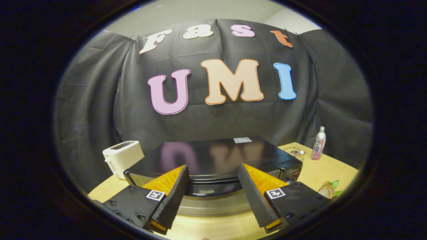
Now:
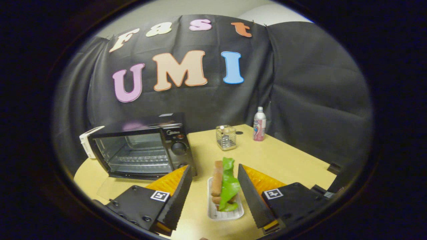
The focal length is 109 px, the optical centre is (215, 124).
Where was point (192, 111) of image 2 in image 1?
[249, 129]
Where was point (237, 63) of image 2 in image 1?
[289, 77]
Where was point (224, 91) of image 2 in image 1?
[279, 107]
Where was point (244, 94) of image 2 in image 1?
[297, 111]
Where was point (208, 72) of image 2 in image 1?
[263, 85]
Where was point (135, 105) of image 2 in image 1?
[178, 119]
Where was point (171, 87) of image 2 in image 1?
[225, 101]
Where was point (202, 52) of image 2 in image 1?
[256, 62]
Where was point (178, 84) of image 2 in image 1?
[233, 97]
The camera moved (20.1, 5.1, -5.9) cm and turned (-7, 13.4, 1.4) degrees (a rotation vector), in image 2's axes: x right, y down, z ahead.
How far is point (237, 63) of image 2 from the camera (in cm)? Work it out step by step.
In image 1: (289, 77)
Lens distortion: too large to triangulate
Depth by eye ~ 67.6 cm
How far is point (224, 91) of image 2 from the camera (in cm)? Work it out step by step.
In image 1: (279, 107)
Lens distortion: too large to triangulate
Depth by eye ~ 72.0 cm
